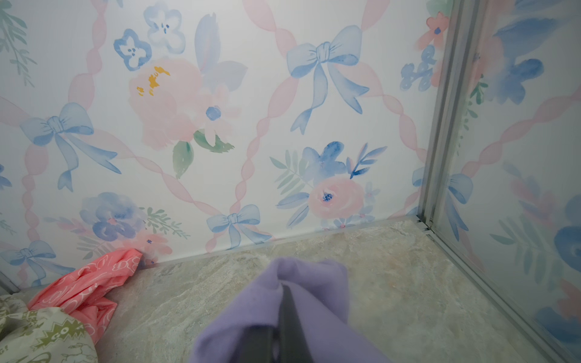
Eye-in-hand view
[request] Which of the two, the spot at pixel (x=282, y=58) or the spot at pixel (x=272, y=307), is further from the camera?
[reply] spot at pixel (x=282, y=58)
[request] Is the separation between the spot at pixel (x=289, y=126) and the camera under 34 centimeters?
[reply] no
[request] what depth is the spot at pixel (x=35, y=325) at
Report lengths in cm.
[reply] 34.4
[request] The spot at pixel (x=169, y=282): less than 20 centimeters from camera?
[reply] no
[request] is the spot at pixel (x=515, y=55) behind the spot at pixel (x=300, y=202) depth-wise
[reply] no
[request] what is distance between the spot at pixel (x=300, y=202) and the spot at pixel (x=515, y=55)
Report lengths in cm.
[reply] 43.6
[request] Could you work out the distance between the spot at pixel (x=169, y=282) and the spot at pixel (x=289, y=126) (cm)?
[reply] 45.0
